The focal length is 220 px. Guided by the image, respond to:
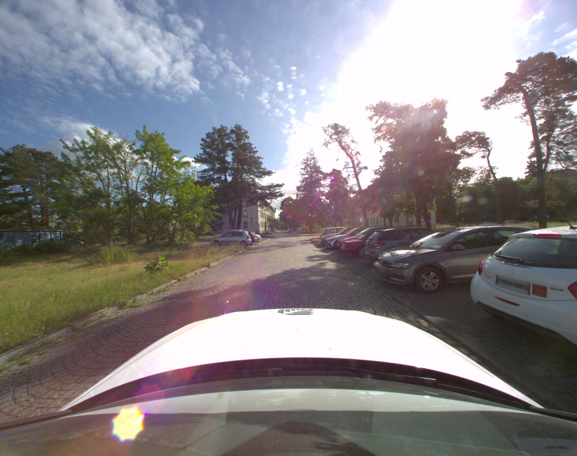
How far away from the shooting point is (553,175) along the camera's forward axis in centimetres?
4084

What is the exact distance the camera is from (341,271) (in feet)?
25.1

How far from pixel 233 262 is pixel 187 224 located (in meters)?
8.72

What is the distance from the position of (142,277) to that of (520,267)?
8417 millimetres

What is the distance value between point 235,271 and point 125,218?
16.9m

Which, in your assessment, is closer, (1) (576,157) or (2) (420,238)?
(2) (420,238)

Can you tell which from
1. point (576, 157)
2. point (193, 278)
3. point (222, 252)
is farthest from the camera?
point (576, 157)

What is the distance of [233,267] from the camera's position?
8.99 m

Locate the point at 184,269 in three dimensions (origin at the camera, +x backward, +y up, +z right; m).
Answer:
(-7.85, -1.53, -3.92)

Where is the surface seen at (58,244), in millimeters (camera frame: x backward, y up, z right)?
(-17291, -1413, -18711)

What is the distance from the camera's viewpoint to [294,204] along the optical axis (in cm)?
7837

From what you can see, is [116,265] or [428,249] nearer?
[428,249]

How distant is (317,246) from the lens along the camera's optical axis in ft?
58.9

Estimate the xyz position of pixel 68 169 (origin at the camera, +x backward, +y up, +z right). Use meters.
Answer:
(-15.92, 4.12, -16.50)

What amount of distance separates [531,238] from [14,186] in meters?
66.3

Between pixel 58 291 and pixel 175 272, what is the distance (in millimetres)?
2702

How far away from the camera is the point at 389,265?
17.9ft

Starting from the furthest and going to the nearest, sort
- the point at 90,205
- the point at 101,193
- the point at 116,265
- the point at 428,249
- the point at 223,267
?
1. the point at 90,205
2. the point at 101,193
3. the point at 116,265
4. the point at 223,267
5. the point at 428,249

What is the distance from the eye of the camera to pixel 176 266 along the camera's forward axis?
8019 millimetres

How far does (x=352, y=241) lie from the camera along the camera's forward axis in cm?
1070

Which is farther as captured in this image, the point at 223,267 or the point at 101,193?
the point at 101,193

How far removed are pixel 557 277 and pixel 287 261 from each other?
8066 millimetres

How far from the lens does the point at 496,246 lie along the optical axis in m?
3.42
